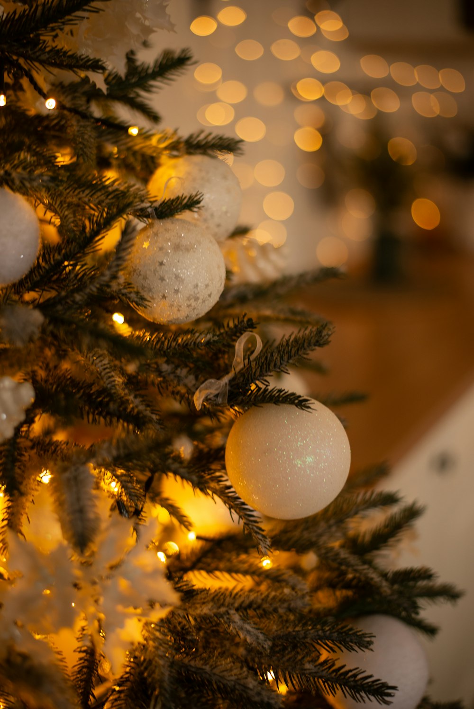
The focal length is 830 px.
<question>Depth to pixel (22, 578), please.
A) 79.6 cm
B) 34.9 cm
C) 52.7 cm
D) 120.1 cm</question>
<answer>C</answer>
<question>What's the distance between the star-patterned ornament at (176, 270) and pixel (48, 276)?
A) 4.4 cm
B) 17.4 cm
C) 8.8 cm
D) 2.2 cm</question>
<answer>C</answer>
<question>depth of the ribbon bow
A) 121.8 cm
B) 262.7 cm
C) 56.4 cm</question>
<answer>C</answer>
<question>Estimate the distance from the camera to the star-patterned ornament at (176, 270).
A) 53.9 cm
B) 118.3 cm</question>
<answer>A</answer>
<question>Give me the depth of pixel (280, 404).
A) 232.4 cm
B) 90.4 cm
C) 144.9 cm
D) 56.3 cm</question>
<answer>D</answer>
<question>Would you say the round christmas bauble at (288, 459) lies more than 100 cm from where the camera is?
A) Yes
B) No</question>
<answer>B</answer>
